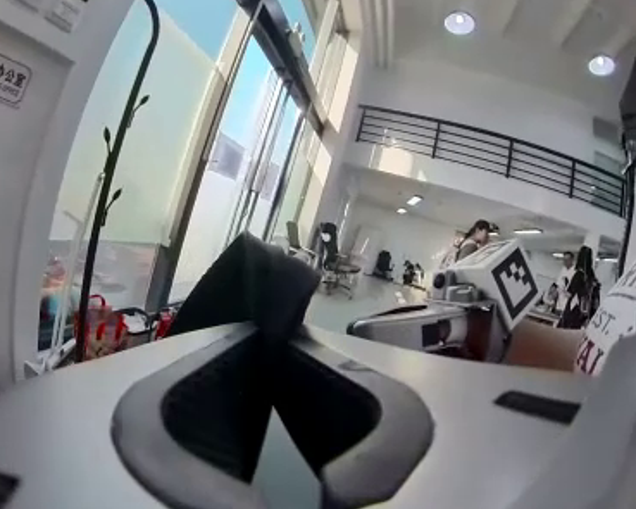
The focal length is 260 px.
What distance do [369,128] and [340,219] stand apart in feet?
6.52

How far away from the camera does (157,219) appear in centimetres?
140.9

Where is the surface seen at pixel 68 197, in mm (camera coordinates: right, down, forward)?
(-1091, -201, 803)

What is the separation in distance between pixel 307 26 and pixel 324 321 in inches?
144.46

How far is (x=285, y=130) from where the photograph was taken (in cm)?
260.4

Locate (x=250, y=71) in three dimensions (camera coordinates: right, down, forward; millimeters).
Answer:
(-491, -1448, 1689)

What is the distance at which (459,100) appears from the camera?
437.0 centimetres

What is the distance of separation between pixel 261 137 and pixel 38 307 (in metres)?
2.10

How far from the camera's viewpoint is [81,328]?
0.57 m

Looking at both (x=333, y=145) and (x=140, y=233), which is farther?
(x=333, y=145)

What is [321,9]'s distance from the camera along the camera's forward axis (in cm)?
268.7

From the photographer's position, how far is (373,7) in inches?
121.42

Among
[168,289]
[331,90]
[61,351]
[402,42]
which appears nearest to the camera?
[61,351]

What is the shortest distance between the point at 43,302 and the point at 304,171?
11.148ft

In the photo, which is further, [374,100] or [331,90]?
[374,100]

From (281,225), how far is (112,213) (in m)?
2.44

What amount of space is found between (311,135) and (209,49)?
236.5 cm

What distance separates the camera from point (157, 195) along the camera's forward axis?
1.33m

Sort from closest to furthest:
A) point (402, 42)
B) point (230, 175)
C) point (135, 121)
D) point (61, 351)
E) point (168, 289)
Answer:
point (61, 351) → point (135, 121) → point (168, 289) → point (230, 175) → point (402, 42)

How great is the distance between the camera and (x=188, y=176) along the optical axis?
1446 millimetres

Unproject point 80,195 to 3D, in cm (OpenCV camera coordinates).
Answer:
(-107.4, -22.2, 85.9)

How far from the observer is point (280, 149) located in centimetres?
264.3

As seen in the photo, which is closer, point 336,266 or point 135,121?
point 135,121
